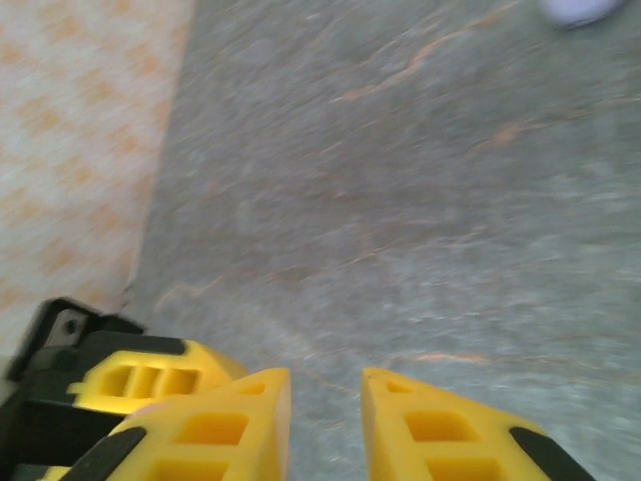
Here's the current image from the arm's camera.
Input: Where along the depth axis is the spot at (544, 321), counting from the camera?
Output: Around 26.2 cm.
Input: The spot at (518, 190) — depth?
Output: Around 28.2 cm.
Input: So how far away from us is the spot at (510, 125) in this picture?
Output: Around 29.2 cm.
Input: Work out how far the spot at (374, 437) is from the camera's viewpoint.
Output: Around 7.5 cm.
Input: Could you estimate how far the spot at (147, 366) is from the camera?
Output: Around 13.5 cm.
Input: Quick one: the spot at (468, 21) or the spot at (112, 216), which is farther out from the camera?
Output: The spot at (112, 216).
